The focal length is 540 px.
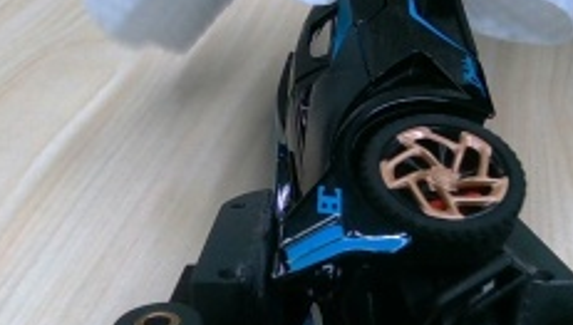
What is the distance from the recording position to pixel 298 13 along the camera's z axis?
0.215m

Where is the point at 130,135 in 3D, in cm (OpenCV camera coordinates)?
(-4.7, -0.8, 16.7)

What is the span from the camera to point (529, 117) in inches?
6.97

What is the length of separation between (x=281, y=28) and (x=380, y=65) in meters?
0.137

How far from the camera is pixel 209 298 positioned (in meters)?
0.072

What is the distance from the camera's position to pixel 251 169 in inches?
6.24

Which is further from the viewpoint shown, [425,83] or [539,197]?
[539,197]

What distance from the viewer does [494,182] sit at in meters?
0.062

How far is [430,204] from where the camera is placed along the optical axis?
0.062m

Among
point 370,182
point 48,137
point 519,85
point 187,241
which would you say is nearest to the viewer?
point 370,182

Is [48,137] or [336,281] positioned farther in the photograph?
[48,137]

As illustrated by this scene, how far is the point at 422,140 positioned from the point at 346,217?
1.3cm

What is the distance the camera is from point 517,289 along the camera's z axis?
67mm

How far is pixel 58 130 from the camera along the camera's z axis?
16.8cm

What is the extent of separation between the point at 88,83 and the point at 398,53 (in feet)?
0.440

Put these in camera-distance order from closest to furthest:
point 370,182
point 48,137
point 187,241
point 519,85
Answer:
point 370,182, point 187,241, point 48,137, point 519,85

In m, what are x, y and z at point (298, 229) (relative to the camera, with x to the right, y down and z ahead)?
(0.002, 0.009, 0.071)

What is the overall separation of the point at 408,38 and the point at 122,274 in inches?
3.63

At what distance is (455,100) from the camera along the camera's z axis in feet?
0.230

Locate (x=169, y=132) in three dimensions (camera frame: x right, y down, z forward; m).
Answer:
(-0.036, -0.009, 0.168)

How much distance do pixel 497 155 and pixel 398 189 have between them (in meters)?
0.013
